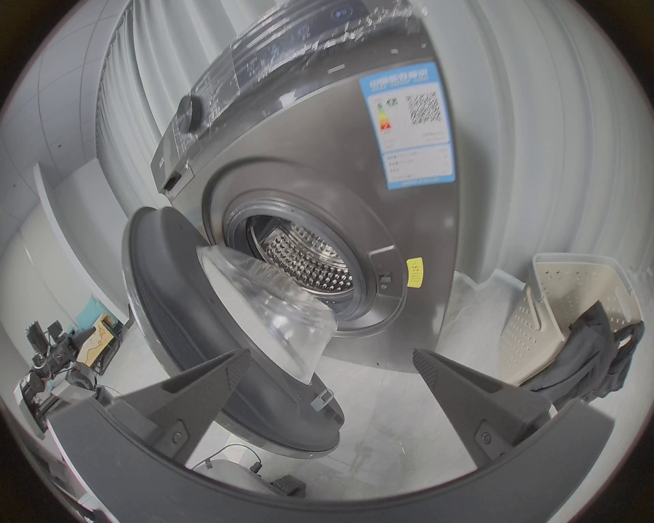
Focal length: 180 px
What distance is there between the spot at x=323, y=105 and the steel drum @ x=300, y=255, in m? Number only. 0.526
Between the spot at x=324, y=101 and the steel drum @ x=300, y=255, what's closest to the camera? spot at x=324, y=101
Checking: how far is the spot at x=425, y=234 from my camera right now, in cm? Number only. 18.8
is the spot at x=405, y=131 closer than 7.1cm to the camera no
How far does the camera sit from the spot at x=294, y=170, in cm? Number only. 19.8
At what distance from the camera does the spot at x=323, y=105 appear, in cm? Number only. 13.4
